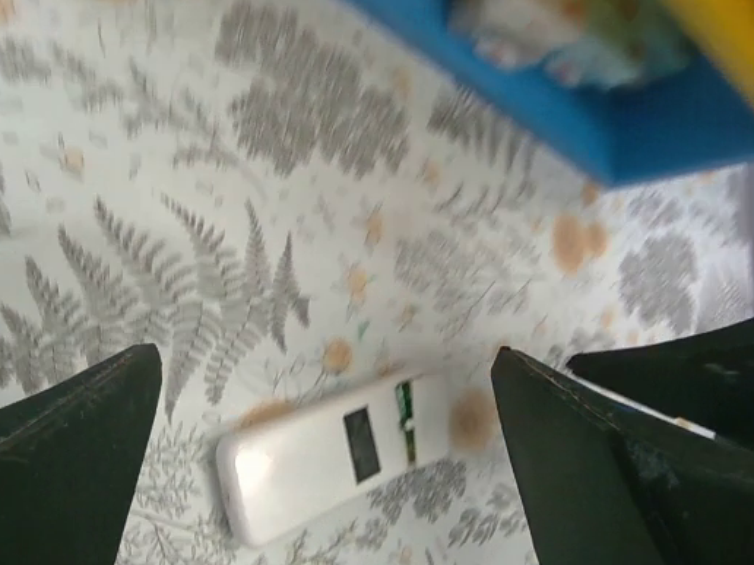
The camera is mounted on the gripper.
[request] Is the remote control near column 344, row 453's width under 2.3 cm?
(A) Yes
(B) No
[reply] B
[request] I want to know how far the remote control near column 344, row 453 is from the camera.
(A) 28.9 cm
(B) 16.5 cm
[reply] A
